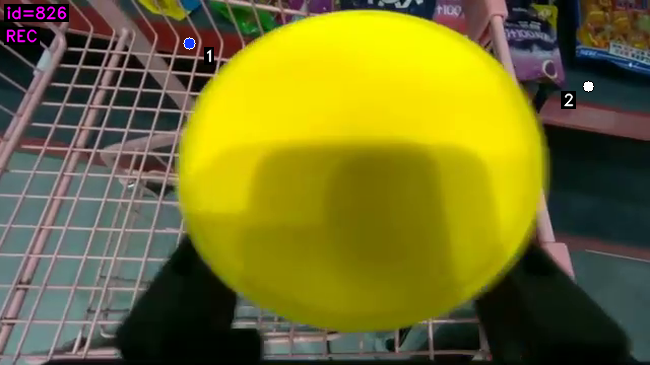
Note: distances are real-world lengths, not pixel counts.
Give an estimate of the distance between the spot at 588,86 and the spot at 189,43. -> 0.587 m.
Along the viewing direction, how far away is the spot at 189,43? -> 0.470 m.
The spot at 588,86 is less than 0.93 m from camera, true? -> Yes.
